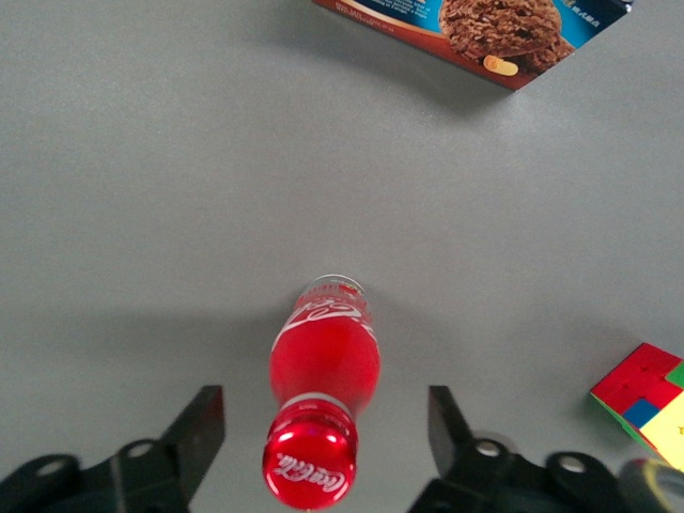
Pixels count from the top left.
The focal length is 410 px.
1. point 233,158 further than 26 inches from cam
no
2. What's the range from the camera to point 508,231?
296 millimeters
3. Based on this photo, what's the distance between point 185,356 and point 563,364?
283 millimeters
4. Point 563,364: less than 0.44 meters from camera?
yes
